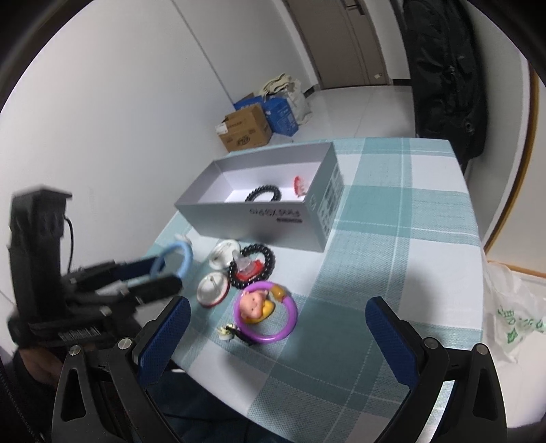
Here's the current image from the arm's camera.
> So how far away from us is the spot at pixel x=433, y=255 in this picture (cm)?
About 14.2 centimeters
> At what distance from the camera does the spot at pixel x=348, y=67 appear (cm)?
About 166.1 centimeters
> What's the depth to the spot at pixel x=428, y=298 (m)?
About 0.124 meters
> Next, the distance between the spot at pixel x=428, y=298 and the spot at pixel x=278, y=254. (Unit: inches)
About 5.6 inches
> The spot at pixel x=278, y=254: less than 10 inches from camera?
Yes
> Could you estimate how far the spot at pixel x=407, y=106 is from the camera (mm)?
About 1174 millimeters
